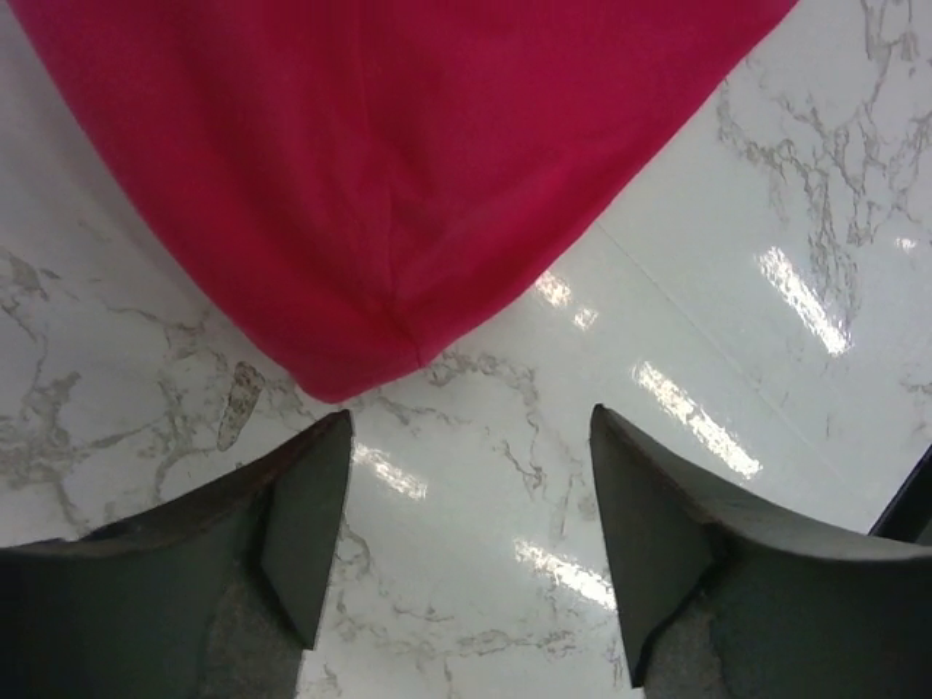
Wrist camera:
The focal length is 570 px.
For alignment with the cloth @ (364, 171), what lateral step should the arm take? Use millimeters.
Left: 27 mm.
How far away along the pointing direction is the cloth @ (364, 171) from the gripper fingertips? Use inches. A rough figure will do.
2 in.
